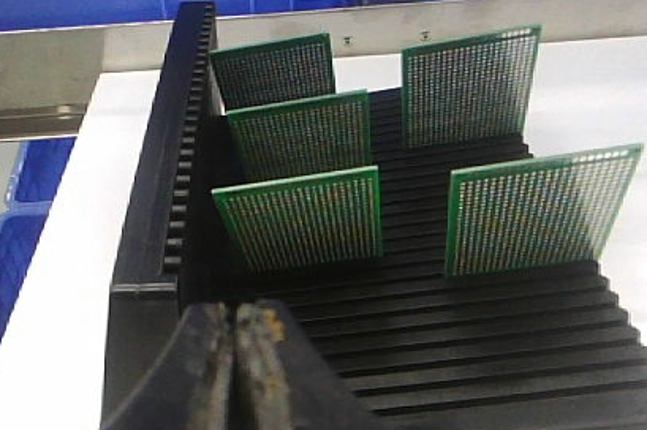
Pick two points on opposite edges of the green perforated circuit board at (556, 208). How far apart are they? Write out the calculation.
True size ≈ 6.3 cm
Edge pixels: (448, 223), (622, 200)
Size in the image = √((622 - 448)² + (223 - 200)²) = 176 px
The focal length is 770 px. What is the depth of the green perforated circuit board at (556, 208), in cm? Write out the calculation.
Depth = focal length · true size / size in the image = 770 · 6.3 / 176 = 27.6 cm
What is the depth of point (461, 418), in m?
0.26
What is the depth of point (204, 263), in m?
0.29
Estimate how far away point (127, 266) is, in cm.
24.1
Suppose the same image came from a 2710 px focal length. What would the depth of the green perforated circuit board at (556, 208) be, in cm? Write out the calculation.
Depth = focal length · true size / size in the image = 2710 · 6.3 / 176 = 97.0 cm
